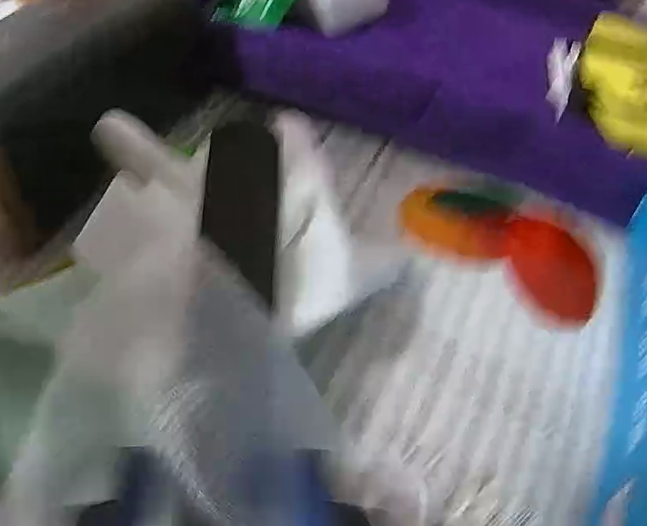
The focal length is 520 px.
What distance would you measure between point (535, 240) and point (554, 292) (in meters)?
0.02

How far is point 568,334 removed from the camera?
168 mm

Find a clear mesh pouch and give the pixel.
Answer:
(213, 398)

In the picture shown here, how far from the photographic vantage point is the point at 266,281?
0.418 feet

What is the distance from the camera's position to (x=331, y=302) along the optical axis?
138 mm

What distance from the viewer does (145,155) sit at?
0.15 meters

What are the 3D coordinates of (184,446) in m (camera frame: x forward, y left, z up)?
(0.108, 0.030, -0.040)

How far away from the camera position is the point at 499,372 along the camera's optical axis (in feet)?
0.52

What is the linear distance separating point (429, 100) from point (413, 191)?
0.04 m

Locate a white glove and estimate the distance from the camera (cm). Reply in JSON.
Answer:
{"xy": [162, 169], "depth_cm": 14.1}

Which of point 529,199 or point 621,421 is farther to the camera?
point 529,199

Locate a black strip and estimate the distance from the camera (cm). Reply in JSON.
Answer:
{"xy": [243, 203], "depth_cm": 13.5}

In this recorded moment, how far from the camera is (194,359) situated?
0.376 ft

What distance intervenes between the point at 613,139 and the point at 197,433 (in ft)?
0.62

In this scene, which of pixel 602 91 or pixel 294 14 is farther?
pixel 294 14

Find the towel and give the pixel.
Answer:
(425, 59)

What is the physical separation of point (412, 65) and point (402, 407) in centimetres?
13.0

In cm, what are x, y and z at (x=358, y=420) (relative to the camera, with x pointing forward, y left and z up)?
(14.4, -1.1, -4.4)

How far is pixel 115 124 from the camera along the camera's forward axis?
153mm

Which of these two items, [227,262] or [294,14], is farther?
[294,14]

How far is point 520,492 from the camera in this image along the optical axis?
13.3cm
